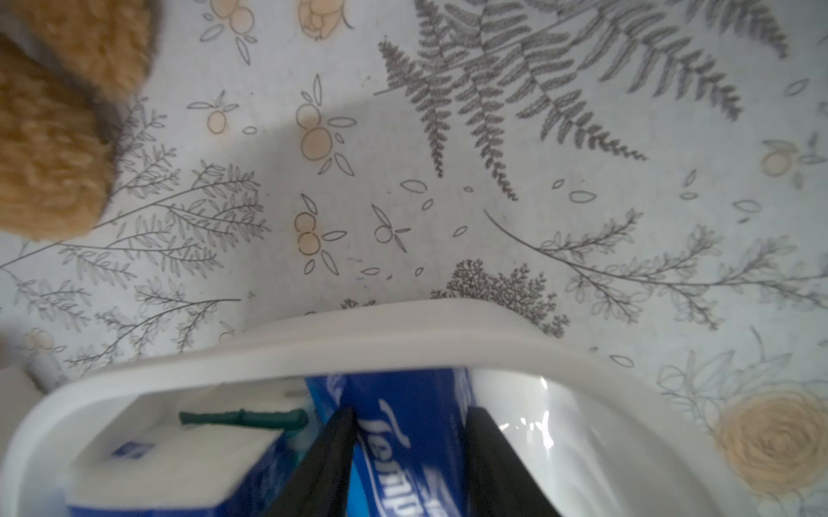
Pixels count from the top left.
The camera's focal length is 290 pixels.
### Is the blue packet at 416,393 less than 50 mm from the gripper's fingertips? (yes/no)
Yes

